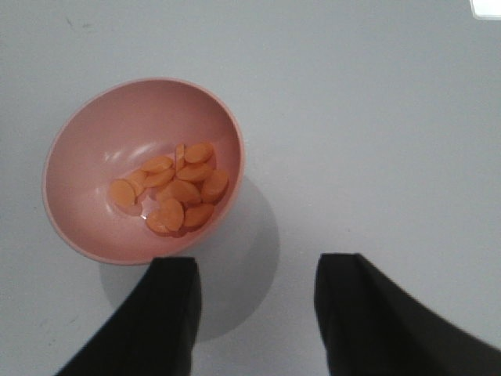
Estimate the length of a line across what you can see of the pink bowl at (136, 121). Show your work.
Real size ≈ 13.7 cm
Opposite edges: (44, 203), (241, 138)
Apparent size = sqrt((241 - 44)^2 + (203 - 138)^2) = 207 px
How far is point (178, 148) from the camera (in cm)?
30.2
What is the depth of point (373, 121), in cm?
31.5
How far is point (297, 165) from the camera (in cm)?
30.6
